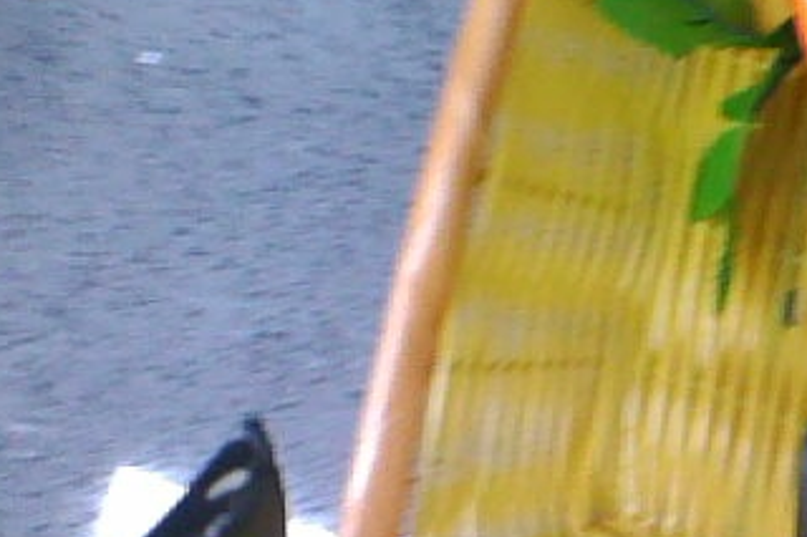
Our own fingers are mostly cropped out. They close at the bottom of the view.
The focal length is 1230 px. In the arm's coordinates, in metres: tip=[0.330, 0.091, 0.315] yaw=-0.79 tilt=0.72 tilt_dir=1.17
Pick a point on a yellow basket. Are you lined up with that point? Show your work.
Yellow basket: pixel (576, 455)
Where the gripper would land if lowered straight down: (784, 533)
Error right in the image ≈ -0.045 m
Error up in the image ≈ 0.020 m
Image right, in the arm's axes = (cos(yaw), sin(yaw)) = (cos(-0.79), sin(-0.79)) = (0.704, -0.710)
Image up, in the arm's axes = (-sin(yaw), cos(yaw)) = (0.710, 0.704)
Move = error right · image right + error up · image up = -0.045 · (0.704, -0.710) + 0.020 · (0.710, 0.704) = (-0.017, 0.046) m
Target = tip + move = (0.330, 0.091) + (-0.017, 0.046) = (0.313, 0.137) m
Distance to move = √((-0.017)² + 0.046²) = 0.049 m
Lined up (within 0.02 m)? 0.049 ≥ 0.02, so no
